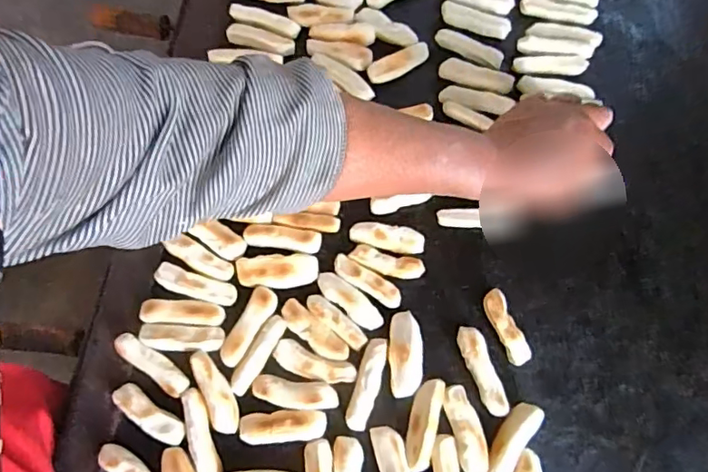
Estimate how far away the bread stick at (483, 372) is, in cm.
44.0
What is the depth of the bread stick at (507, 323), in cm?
45.2
